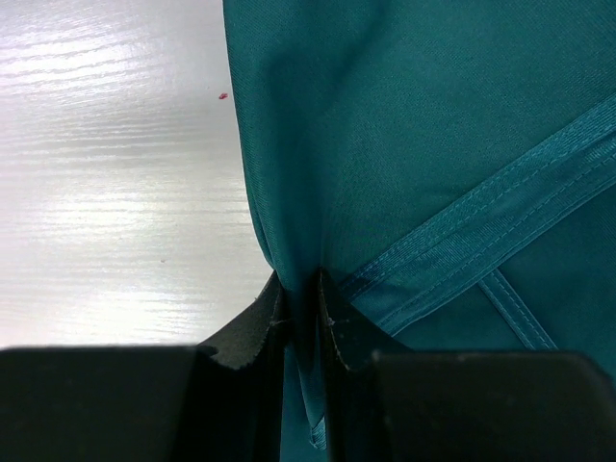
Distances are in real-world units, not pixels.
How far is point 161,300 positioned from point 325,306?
0.111 m

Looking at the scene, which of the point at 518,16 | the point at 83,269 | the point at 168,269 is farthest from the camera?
the point at 83,269

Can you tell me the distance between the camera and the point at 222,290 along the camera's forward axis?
0.166 meters

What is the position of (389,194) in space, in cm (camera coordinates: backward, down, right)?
(-12.6, -1.2, 2.8)

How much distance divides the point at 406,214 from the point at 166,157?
0.326 ft

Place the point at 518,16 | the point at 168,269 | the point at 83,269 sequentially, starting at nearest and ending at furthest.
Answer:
the point at 518,16, the point at 168,269, the point at 83,269

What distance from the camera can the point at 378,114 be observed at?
0.121m

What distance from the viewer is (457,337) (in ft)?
0.433

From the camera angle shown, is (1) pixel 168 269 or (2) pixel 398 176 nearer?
(2) pixel 398 176

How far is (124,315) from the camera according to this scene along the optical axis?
0.640 ft

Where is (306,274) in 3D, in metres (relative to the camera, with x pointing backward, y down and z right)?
(-0.132, 0.015, 0.000)

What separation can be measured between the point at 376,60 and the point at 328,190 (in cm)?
4.4

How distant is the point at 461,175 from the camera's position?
0.119 metres

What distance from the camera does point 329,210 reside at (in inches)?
5.18

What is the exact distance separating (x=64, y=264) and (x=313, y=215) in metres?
0.150

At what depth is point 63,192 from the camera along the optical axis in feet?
0.601

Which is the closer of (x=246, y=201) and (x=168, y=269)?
(x=246, y=201)

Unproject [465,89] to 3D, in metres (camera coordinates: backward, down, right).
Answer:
(-0.113, -0.043, 0.048)

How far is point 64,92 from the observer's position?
0.164m

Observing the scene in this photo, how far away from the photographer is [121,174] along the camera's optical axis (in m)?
0.167

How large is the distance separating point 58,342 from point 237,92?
0.644 feet

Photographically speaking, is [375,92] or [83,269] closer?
[375,92]
